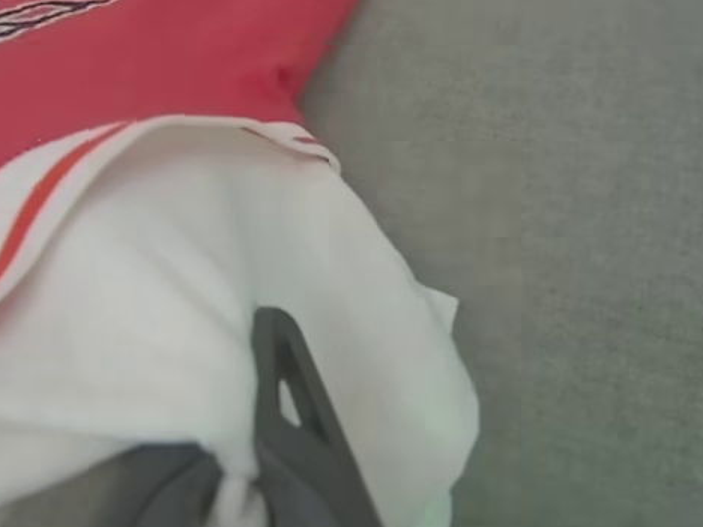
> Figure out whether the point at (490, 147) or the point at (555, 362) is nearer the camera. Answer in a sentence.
Between the point at (490, 147) and the point at (555, 362), the nearer to the camera turns out to be the point at (555, 362).
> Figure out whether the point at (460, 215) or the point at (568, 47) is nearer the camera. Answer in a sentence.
Between the point at (460, 215) and the point at (568, 47), the nearer to the camera turns out to be the point at (460, 215).
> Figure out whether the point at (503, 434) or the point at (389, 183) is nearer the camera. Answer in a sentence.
Between the point at (503, 434) and the point at (389, 183), the nearer to the camera turns out to be the point at (503, 434).
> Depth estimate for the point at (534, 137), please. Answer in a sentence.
The estimated depth of the point at (534, 137) from the camera is 234 mm.
